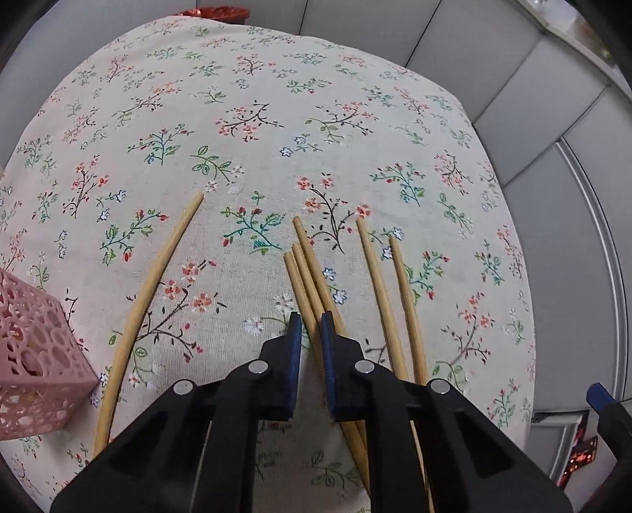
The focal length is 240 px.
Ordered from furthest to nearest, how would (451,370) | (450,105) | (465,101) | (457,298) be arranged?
(465,101)
(450,105)
(457,298)
(451,370)

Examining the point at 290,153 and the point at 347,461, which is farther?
the point at 290,153

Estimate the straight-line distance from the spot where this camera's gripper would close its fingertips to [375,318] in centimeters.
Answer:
3.9

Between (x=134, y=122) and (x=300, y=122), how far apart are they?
155mm

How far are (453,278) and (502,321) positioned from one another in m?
0.068

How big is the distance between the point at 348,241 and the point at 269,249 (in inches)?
1.94

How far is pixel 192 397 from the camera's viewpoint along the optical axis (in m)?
0.061

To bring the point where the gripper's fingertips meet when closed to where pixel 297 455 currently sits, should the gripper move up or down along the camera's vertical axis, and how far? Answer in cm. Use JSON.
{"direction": "down", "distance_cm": 7.0}

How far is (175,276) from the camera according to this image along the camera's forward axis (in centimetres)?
12.3

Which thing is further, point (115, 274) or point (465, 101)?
point (465, 101)

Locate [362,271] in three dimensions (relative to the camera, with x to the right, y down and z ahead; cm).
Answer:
(3.1, 0.6, 14.7)

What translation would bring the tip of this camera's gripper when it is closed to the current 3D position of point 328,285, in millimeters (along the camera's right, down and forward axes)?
(10, -21, 7)

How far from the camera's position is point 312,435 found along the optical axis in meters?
0.106

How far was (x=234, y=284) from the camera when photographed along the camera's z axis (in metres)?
0.129

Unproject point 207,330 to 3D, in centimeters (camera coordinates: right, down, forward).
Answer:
(-5.5, 3.7, 11.7)

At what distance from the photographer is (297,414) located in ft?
0.360

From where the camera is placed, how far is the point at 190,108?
0.166m

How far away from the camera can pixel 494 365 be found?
0.457ft

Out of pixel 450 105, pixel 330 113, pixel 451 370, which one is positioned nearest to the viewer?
pixel 451 370

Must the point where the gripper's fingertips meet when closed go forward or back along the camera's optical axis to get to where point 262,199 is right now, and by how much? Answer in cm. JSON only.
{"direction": "forward", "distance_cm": 1.9}

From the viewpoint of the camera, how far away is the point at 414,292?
15.0cm

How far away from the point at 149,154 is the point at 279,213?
11.7cm

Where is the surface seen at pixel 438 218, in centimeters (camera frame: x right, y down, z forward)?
(10.3, -3.4, 17.7)

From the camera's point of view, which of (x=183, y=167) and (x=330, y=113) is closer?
(x=183, y=167)

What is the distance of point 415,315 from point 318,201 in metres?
0.097

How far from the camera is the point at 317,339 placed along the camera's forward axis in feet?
0.412

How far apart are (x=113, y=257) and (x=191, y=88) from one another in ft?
0.589
